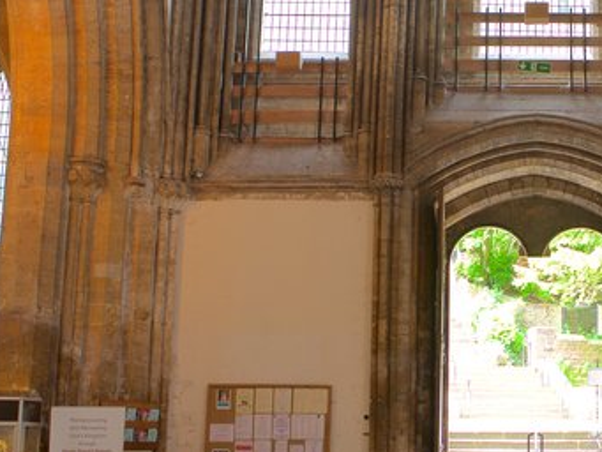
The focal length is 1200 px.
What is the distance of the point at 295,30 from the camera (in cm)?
1682

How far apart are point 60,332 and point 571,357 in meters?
18.6

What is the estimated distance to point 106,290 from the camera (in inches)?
577

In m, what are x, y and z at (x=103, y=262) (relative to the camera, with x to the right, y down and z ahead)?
(-2.24, 0.41, 14.71)

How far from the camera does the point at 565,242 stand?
32.0 metres

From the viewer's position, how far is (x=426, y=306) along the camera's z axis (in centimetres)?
1471

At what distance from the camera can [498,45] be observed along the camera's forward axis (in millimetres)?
15402

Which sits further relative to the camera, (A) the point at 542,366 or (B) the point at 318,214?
(A) the point at 542,366

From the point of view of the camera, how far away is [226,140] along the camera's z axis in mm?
15651

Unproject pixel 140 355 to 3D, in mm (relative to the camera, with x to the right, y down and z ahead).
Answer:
(-1812, 1498, 14710)

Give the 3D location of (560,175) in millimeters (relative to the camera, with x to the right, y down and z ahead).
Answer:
(3410, -656, 15641)

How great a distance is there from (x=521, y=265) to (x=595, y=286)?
2143 millimetres

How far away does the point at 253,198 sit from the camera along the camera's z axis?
1518cm

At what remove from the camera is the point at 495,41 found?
50.6 feet

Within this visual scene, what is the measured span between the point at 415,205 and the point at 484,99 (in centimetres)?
165

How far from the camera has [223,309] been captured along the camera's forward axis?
49.3 ft

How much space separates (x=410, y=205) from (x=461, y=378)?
47.9ft

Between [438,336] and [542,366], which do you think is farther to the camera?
[542,366]

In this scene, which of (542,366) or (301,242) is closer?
(301,242)

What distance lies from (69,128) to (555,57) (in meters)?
6.07

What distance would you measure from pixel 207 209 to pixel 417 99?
2.91 metres
